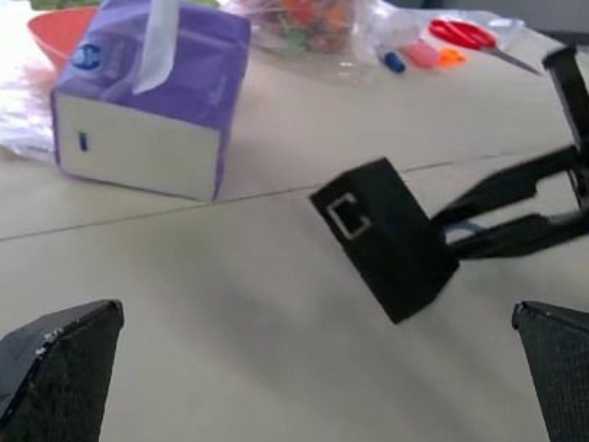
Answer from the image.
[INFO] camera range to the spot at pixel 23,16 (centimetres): 46.4
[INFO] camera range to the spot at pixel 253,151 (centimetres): 40.0
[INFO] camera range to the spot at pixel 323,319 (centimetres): 26.5
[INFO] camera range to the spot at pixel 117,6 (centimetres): 34.5
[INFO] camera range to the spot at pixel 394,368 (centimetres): 24.5
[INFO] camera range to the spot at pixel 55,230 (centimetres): 28.9
